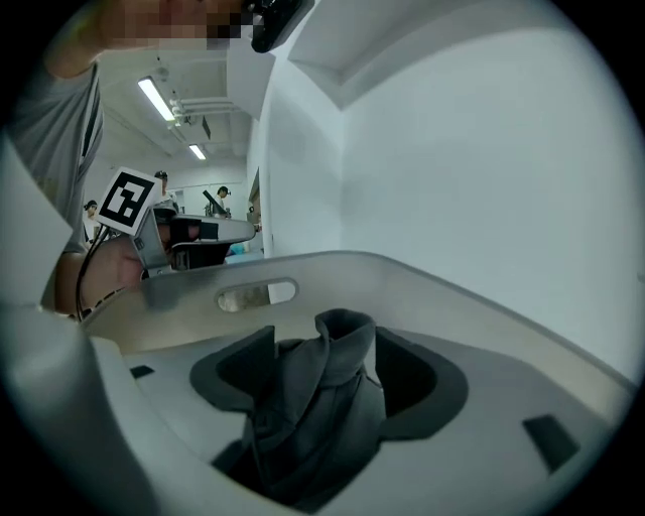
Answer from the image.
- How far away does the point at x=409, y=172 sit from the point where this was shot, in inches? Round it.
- Approx. 9 inches
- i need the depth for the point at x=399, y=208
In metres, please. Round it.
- Approx. 0.26 metres
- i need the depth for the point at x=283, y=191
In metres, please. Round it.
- Approx. 0.31 metres
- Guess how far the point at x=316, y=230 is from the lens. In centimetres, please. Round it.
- Approx. 37 centimetres
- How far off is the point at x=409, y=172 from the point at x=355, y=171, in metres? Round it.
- Approx. 0.15 metres
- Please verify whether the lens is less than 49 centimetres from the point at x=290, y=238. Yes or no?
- Yes
